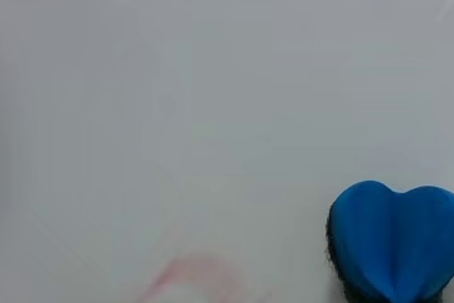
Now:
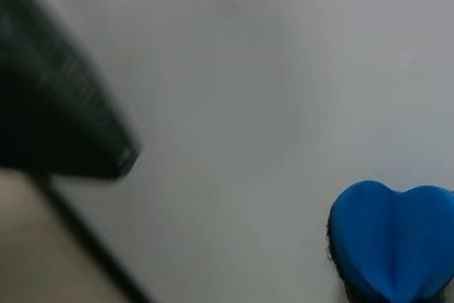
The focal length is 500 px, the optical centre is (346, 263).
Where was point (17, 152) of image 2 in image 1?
out of view
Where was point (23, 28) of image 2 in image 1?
out of view
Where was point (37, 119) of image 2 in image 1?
out of view
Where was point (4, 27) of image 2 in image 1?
out of view
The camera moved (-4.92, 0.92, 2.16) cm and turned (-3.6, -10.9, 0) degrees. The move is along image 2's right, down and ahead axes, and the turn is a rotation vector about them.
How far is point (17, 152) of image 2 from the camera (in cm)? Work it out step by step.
Match in image 1: out of view, so can't triangulate
Estimated depth ≈ 8.7 cm
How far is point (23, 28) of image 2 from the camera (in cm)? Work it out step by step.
Match in image 1: out of view, so can't triangulate
Estimated depth ≈ 7.7 cm
